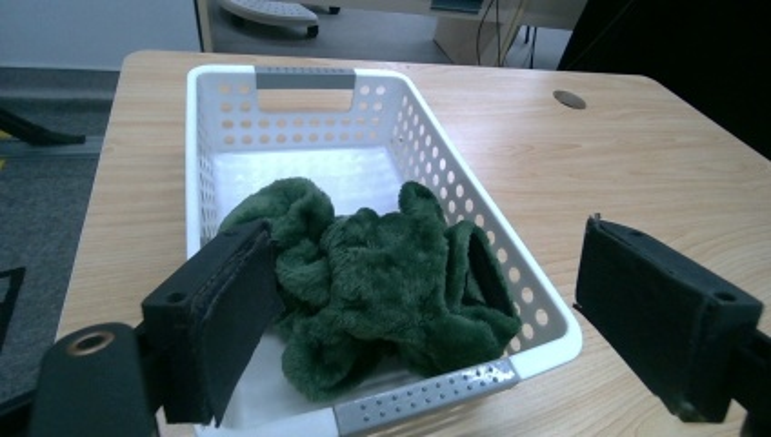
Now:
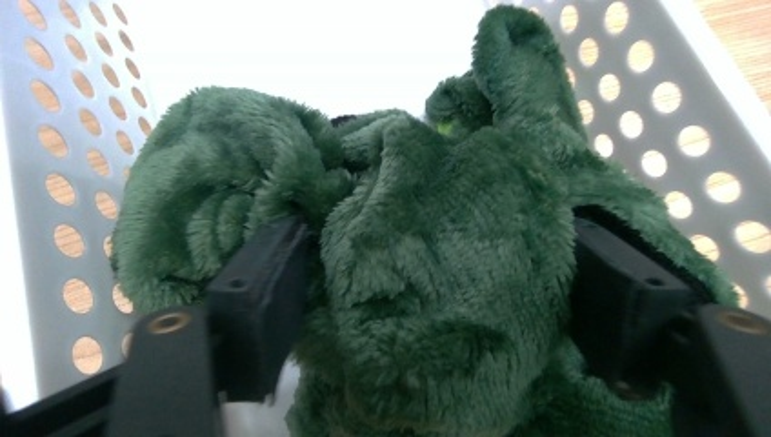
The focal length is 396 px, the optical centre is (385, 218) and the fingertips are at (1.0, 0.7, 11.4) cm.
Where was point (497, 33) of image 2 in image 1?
[410, 190]
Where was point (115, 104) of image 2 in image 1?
[210, 186]
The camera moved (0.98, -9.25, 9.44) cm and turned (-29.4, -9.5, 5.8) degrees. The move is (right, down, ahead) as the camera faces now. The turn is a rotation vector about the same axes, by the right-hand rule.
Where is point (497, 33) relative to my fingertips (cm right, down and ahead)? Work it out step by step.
In image 1: (410, 190)
Lens distortion: small
With the camera's turn undone = (410, 190) rotated by (29.4, 9.5, -5.8) degrees = (475, -55)
Shift in y = -55 − 33 = -88 px
Pixels from centre = -55 − 218 = -273 px
Depth = (focal length × move down − pixels from centre × move ahead) / shift = (396 × (-9.25) − (-273) × 9.44) / (-88) = (-3663 − (-2577.12)) / (-88) = -1085.88 / (-88) = 12.3 cm
Right of the camera = (x − centre x) × depth / focal length = (497 − 385) × 12.3 / 396 = 3.5 cm
Down from the camera = (y − centre y) × depth / focal length = (33 − 218) × 12.3 / 396 = -5.7 cm
From the fingertips = (right, down, depth) − fingertips = (3.5, -5.7, 12.3) − (1.0, 0.7, 11.4) = (2.5, -6.4, 0.9) cm
Would closing now pinch that exact spot? no
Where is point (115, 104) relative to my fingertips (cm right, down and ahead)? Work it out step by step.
In image 1: (210, 186)
Lens distortion: small
With the camera's turn undone = (210, 186) rotated by (29.4, 9.5, -5.8) degrees = (247, -20)
Shift in x = 247 − 115 = 132 px
Pixels from centre = 247 − 385 = -138 px
Depth = (focal length × move right − pixels from centre × move ahead) / shift = (396 × 0.98 − (-138) × 9.44) / 132 = (388.08 − (-1302.72)) / 132 = 1690.8 / 132 = 12.8 cm
Right of the camera = (x − centre x) × depth / focal length = (115 − 385) × 12.8 / 396 = -8.7 cm
Down from the camera = (y − centre y) × depth / focal length = (104 − 218) × 12.8 / 396 = -3.7 cm
From the fingertips = (right, down, depth) − fingertips = (-8.7, -3.7, 12.8) − (1.0, 0.7, 11.4) = (-9.7, -4.4, 1.4) cm
Would closing now pinch that exact spot? no
